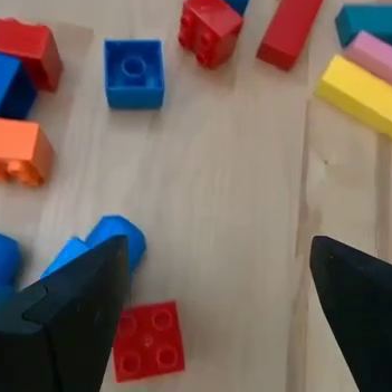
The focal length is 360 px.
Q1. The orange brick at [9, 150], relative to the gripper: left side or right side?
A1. left

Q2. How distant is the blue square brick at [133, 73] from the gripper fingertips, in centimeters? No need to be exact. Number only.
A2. 14

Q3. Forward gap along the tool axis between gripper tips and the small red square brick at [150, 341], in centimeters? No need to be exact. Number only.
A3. 3

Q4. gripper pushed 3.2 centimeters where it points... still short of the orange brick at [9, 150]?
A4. Yes

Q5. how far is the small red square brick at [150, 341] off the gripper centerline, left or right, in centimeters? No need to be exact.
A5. left by 3

